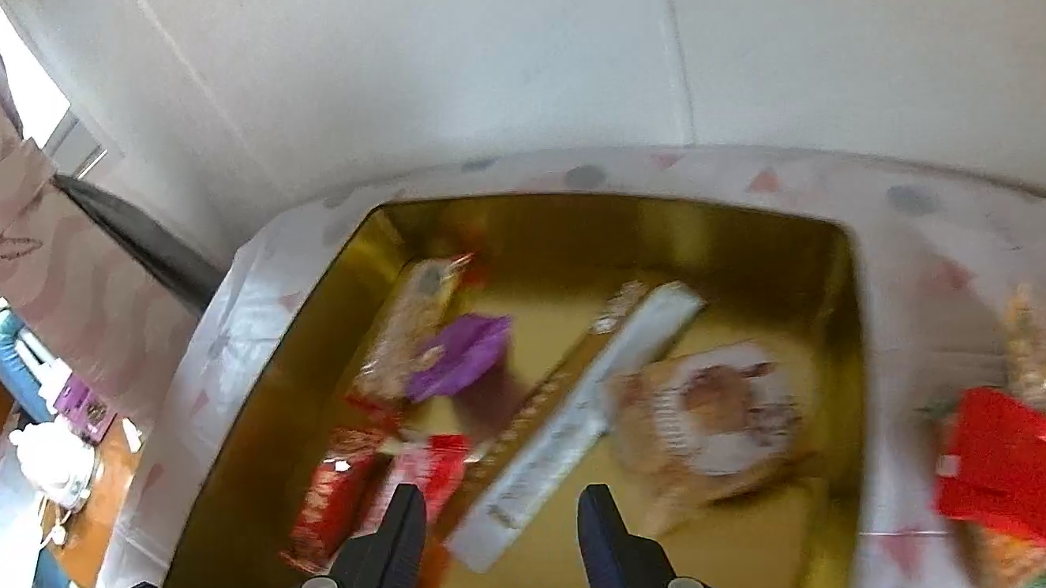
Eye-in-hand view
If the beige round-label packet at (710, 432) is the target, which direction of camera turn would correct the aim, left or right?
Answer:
Right.
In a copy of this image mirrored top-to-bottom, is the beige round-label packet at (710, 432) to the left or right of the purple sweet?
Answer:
Right.
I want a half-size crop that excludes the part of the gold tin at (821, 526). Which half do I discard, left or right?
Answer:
Right.
